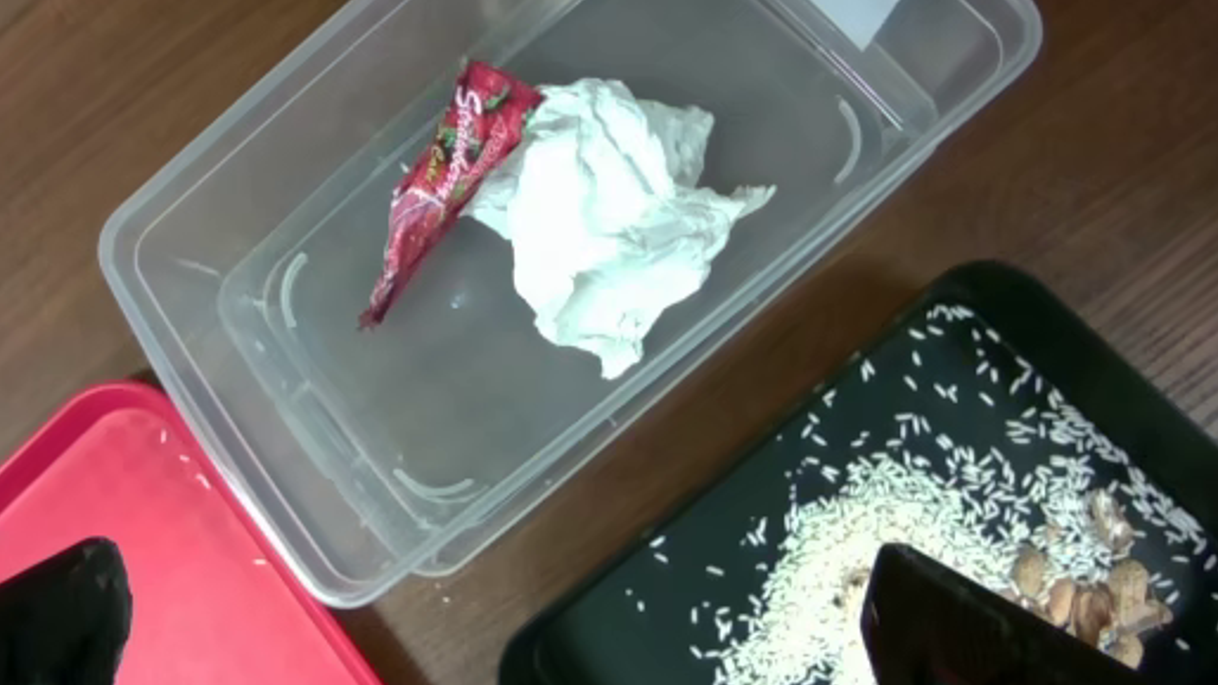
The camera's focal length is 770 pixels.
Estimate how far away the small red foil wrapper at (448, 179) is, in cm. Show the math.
Real size ≈ 13.5 cm
Edge pixels: (366, 326), (509, 74)
Size in pixels = √((509 − 366)² + (326 − 74)²) = 290 px
Depth = focal length × real size ÷ size in pixels = 770 × 13.5 ÷ 290 = 35.8 cm
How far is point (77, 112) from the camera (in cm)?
44.8
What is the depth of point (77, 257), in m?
0.43
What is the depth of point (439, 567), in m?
0.36
